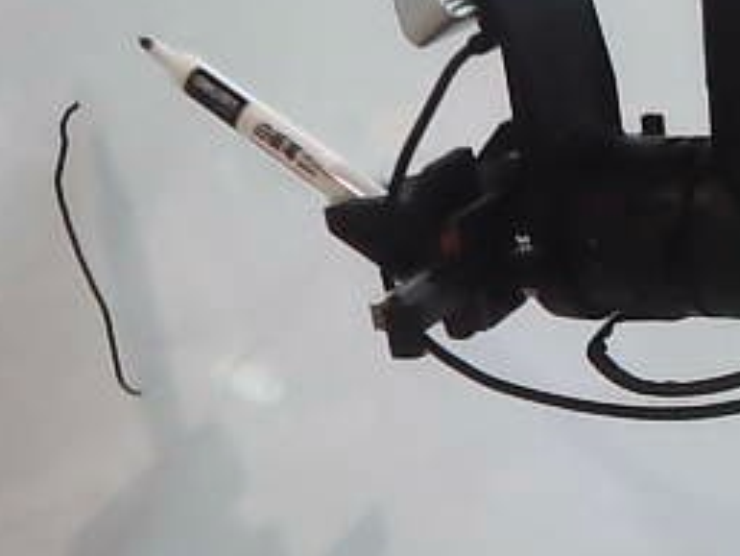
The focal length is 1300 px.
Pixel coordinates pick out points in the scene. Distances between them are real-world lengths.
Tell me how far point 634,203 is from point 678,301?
0.03 metres

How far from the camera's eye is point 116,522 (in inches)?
23.51

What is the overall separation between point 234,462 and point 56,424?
0.09 metres

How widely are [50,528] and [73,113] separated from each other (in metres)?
0.18

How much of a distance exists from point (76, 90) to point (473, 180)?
8.47 inches

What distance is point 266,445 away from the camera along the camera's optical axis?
62.9 centimetres

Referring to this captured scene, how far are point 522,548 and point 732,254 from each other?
0.38m

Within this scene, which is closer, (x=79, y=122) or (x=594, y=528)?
(x=79, y=122)

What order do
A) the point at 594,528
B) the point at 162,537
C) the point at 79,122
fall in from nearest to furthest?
the point at 79,122 → the point at 162,537 → the point at 594,528

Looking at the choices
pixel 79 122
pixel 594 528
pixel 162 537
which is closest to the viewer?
pixel 79 122

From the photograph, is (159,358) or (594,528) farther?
(594,528)

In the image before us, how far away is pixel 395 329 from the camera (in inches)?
15.49

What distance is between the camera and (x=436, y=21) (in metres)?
0.40

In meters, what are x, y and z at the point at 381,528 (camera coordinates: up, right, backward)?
(-0.128, 0.006, -0.669)

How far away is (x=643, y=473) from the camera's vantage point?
75.6 cm

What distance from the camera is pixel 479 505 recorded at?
0.70 m

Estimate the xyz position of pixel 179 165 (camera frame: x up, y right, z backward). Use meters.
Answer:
(0.050, -0.085, -0.587)

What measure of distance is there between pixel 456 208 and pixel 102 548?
272mm

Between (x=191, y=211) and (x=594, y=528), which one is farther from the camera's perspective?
(x=594, y=528)

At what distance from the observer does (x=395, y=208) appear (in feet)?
1.42

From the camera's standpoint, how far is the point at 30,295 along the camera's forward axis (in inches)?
22.13

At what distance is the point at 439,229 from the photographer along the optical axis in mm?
419

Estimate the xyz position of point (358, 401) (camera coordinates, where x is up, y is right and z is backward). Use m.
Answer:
(-0.062, -0.006, -0.651)
